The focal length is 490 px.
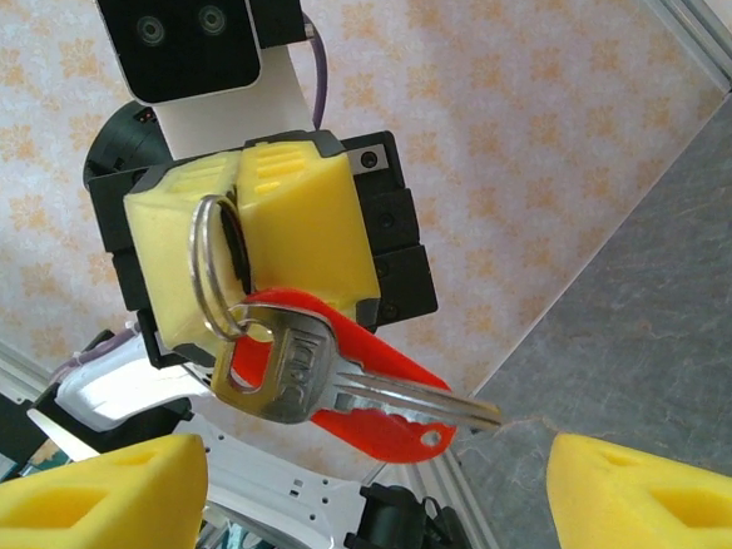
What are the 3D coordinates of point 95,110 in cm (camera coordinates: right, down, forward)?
(-36.6, -22.2, 66.6)

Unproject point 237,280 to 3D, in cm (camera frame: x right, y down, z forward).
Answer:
(-2.3, 0.1, 8.8)

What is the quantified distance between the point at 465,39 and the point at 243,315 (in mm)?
720

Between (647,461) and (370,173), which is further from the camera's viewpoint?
(370,173)

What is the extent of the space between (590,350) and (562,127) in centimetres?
35.5

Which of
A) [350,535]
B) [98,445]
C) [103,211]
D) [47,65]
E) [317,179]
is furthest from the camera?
[47,65]

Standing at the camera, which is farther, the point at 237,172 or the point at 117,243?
the point at 117,243

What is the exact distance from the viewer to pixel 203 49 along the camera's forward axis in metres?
0.15

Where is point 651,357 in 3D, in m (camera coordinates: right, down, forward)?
(0.294, 0.086, 0.495)

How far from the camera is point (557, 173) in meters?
0.75

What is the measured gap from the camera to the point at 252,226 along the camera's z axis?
0.287 ft

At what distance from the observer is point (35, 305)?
0.71 m

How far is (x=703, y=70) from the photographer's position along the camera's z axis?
29.11 inches

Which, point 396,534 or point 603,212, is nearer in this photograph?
point 396,534

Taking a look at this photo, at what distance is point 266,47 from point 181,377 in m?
0.25

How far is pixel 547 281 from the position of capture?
78.4cm

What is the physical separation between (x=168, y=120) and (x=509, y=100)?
65.2cm

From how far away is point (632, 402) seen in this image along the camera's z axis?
479 millimetres

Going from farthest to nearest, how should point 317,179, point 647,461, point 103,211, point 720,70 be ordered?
point 720,70, point 103,211, point 317,179, point 647,461

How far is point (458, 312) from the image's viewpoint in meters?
0.78

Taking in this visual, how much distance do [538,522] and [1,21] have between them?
87.2 cm

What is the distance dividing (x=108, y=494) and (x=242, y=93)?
0.14 m

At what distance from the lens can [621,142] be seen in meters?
0.75
